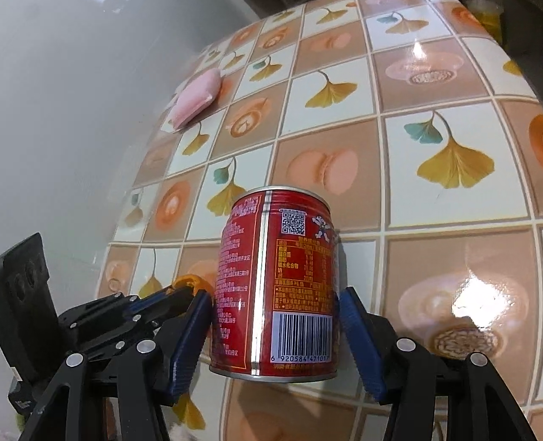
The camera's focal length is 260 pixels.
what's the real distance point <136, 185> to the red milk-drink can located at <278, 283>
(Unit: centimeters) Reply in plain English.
Approximately 37.4 cm.
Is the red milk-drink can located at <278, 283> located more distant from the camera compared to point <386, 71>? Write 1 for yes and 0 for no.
0
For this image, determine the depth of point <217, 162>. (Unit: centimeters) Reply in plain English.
27.9 cm or so.
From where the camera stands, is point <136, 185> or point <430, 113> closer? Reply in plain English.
I'd say point <430, 113>.
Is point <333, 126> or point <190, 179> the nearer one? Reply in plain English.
Point <333, 126> is nearer.
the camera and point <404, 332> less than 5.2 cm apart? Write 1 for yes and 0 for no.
0
